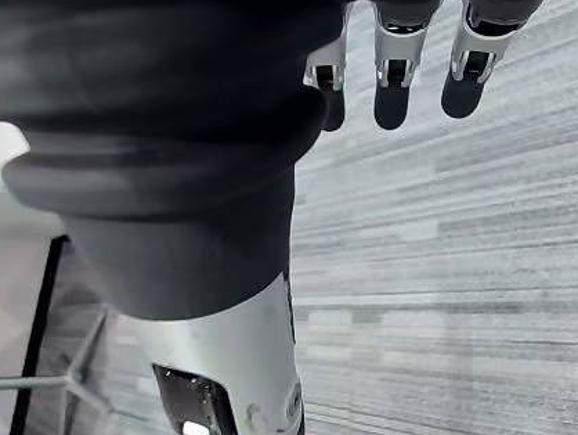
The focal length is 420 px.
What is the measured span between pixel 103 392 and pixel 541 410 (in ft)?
4.275

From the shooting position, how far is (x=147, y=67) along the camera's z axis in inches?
1.92

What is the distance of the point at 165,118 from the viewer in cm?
5.3

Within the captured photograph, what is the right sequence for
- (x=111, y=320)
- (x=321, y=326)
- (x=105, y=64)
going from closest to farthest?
(x=105, y=64) < (x=321, y=326) < (x=111, y=320)

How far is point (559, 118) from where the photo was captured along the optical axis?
24.43 inches

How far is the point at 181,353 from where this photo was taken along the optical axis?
72mm

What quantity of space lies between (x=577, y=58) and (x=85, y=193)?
78.4 cm

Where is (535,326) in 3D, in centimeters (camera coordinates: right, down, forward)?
(35.5, 15.7, 57.6)

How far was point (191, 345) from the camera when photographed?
7.1 centimetres

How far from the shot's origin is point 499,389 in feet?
1.932

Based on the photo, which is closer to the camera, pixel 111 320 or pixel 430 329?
pixel 430 329

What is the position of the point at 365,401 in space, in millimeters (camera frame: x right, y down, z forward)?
(137, 326, 743)

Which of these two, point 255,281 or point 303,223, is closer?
point 255,281

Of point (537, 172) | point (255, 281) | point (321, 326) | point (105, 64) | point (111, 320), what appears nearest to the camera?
point (105, 64)

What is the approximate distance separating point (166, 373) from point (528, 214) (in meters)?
0.673

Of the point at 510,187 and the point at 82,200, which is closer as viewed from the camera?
the point at 82,200

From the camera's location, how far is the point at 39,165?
0.057 metres

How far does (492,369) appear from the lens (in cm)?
60.3

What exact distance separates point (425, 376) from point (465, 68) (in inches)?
24.95

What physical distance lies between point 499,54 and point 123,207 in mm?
133

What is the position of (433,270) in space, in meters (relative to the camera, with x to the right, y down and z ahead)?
(0.251, 0.092, 0.709)

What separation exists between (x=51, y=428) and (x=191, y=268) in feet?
6.231

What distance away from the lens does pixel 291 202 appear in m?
0.074
